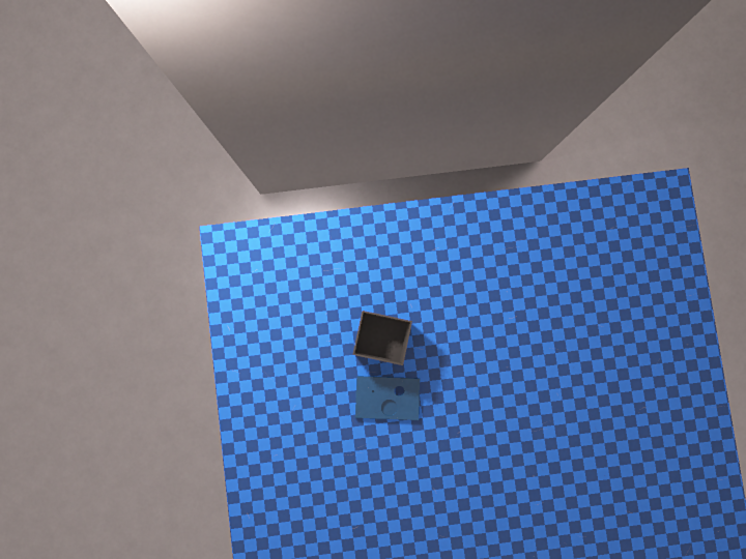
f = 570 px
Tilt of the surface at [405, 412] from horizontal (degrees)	0
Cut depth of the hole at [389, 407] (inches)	0.2
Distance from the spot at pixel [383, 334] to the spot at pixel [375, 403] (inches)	4.9
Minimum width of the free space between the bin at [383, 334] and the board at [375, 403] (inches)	1.0
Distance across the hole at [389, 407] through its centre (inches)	1.2
